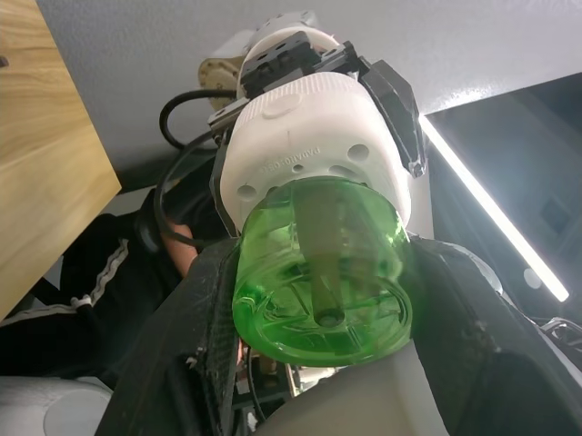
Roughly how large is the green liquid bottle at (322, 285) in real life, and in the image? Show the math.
Actual span: about 4.6 cm
Endpoints: (322, 177), (322, 366)
Span in the image = 366 - 177 = 189 px
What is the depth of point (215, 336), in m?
0.06
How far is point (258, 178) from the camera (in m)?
0.10
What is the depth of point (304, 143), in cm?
9.4
